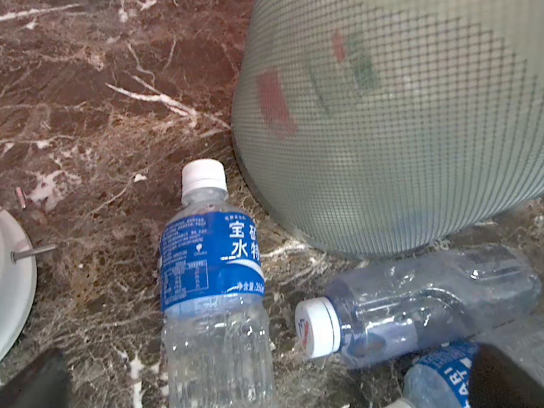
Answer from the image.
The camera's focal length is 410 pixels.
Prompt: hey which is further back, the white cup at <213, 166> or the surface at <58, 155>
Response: I don't see the white cup anywhere in the frame.

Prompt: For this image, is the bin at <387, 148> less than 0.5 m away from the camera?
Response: yes

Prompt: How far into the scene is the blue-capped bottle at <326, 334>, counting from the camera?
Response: There isn't a blue-capped bottle in this view.

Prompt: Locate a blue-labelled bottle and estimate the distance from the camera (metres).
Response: <214, 306>, 0.238 m

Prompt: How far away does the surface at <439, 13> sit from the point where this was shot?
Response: 0.124 m

